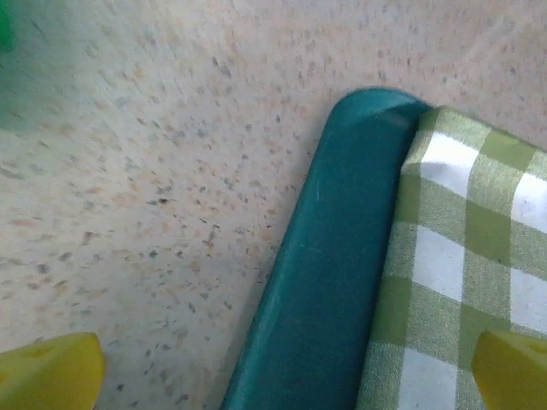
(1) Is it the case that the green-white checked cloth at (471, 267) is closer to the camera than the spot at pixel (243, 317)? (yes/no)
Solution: No.
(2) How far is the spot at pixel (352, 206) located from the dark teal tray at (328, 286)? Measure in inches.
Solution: 1.4 inches.
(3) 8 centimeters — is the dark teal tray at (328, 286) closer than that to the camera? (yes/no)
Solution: No.
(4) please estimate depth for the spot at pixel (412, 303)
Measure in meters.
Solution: 0.133 meters.
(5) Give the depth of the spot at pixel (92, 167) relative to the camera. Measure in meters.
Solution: 0.135 meters.
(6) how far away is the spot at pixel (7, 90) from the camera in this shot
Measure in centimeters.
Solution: 13.8 centimeters.
